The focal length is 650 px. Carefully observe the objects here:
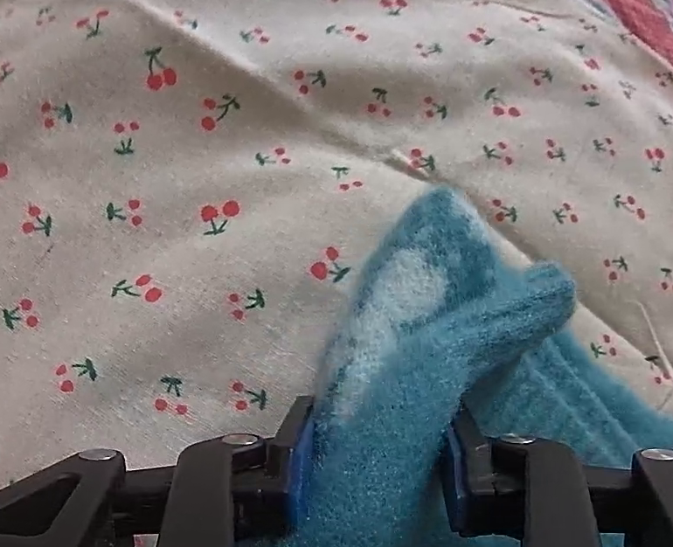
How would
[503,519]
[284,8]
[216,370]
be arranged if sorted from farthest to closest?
[284,8], [216,370], [503,519]

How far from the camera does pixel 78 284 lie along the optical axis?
0.21 m

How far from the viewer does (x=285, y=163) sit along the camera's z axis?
0.25 metres

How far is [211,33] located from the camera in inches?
9.96

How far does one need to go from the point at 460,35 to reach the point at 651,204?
0.12m

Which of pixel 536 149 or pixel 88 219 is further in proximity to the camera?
pixel 536 149

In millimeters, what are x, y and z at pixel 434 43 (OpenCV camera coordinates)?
(45, -106, 286)

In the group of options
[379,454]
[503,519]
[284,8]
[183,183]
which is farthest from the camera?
[284,8]

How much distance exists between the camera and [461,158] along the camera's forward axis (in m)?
0.27

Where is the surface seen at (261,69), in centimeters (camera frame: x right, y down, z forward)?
(-3.1, -8.2, 25.3)

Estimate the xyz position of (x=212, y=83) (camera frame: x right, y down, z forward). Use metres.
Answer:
(-0.050, -0.075, 0.249)

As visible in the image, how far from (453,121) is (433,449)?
195mm

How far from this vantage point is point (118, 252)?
21.9 cm

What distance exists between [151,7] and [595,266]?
0.709 ft

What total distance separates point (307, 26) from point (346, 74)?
32 millimetres

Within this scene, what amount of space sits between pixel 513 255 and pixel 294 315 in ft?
0.31

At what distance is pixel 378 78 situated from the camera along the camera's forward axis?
27.0cm

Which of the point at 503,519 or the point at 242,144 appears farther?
the point at 242,144

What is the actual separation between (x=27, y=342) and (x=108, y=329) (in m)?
0.03

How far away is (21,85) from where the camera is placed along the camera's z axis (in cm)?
22.1

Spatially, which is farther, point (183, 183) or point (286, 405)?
point (183, 183)

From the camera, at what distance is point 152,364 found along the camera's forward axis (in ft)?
0.67

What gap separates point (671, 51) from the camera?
36.0 cm
